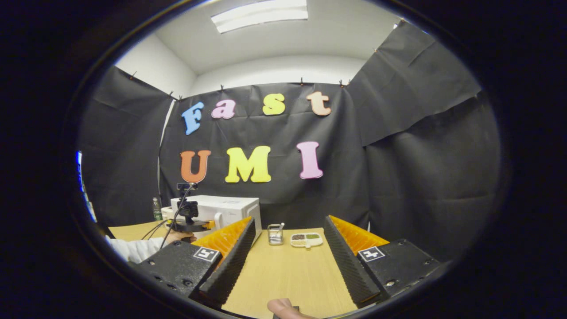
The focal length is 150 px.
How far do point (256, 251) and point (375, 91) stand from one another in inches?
49.14

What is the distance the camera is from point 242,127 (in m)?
1.050

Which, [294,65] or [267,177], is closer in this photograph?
[267,177]

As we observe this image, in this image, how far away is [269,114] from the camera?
3.506ft

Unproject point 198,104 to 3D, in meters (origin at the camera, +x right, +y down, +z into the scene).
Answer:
(-0.833, -0.630, 1.052)

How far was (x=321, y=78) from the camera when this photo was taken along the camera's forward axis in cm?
115.0

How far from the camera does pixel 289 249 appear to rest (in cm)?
53.8

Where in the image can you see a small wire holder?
[275, 234]

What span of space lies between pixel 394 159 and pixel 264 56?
1822 millimetres

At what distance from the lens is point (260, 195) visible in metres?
0.958

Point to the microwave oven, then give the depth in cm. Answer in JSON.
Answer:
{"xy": [221, 210], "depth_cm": 52.7}

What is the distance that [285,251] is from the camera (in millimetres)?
516

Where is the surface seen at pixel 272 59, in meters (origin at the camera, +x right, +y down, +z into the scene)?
(-0.160, -1.421, 1.277)

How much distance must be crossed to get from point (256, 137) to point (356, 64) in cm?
164.4

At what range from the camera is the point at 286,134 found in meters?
1.039

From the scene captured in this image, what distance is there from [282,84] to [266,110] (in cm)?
35.8

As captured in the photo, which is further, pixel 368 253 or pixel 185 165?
pixel 185 165

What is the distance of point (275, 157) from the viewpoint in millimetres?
1018
